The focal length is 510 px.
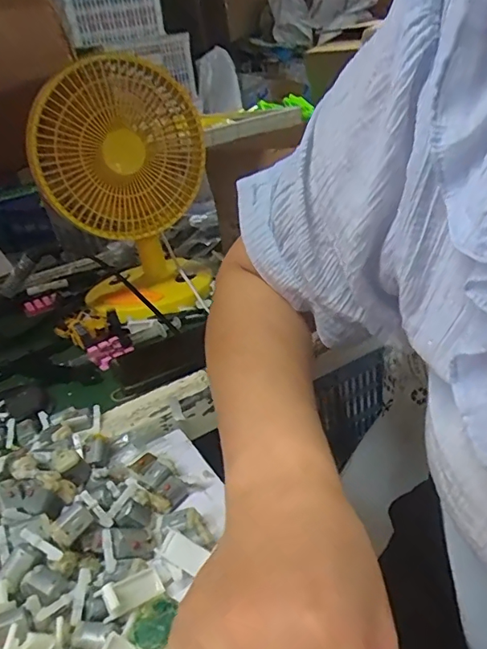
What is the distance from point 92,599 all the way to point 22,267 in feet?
1.002

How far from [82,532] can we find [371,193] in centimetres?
28.5

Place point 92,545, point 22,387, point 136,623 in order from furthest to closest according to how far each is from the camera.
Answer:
point 22,387 > point 92,545 > point 136,623

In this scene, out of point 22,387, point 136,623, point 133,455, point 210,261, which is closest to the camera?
point 136,623

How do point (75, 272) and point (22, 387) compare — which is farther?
point (75, 272)

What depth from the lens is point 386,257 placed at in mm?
264

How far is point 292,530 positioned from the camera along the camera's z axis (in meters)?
0.205

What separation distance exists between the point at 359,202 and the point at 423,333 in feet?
0.240

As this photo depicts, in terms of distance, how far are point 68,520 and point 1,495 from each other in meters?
0.063

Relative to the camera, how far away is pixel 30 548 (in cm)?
32.4

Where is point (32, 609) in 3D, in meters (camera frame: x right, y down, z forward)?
(-0.122, 0.165, 0.295)

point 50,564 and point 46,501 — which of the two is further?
point 46,501

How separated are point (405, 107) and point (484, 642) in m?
0.283

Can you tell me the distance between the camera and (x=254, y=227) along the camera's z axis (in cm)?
36.0

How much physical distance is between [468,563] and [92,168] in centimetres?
57.4

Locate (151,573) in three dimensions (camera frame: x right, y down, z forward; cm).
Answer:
(-6.0, 16.2, 32.9)

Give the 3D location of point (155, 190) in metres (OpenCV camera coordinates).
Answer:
(-0.117, -0.178, 0.674)

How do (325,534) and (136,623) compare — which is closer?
(325,534)

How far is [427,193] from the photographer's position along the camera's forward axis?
231 millimetres

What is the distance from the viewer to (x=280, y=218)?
1.092ft

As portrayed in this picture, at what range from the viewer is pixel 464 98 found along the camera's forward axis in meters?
0.213

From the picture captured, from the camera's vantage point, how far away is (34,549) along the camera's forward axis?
0.325m

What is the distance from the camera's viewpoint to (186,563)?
0.331 metres
